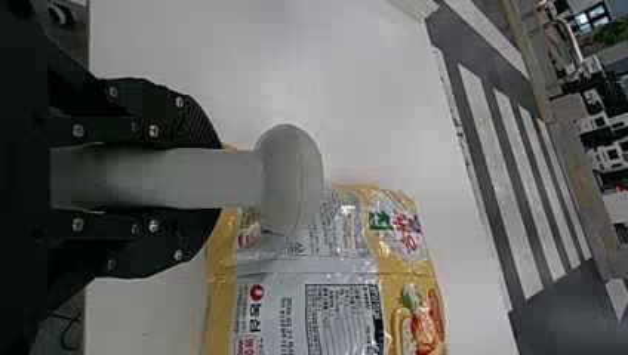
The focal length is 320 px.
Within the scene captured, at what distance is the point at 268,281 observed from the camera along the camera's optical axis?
0.24 metres

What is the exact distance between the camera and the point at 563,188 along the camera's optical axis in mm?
4868

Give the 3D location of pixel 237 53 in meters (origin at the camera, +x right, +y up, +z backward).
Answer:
(-0.083, 0.125, -0.326)

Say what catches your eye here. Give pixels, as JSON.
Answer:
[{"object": "scanner", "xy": [289, 178]}]

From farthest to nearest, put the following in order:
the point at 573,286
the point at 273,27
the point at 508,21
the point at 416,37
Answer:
the point at 508,21
the point at 573,286
the point at 416,37
the point at 273,27

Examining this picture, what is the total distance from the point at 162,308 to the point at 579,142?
27.563 feet

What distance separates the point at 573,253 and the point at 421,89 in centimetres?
488.5

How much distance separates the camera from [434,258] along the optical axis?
17.74 inches

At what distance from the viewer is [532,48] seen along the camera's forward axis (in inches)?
237.38

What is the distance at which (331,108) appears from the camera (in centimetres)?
39.8

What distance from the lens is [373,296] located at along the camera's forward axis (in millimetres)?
263

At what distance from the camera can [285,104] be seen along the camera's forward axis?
0.35 m

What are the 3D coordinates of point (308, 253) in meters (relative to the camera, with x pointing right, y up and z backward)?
(-0.008, -0.062, -0.257)

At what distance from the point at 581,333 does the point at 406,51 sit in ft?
13.91

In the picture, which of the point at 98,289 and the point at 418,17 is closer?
the point at 98,289

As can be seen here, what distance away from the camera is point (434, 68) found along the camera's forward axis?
654 millimetres

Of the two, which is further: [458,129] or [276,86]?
[458,129]

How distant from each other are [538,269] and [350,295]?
3.58 metres
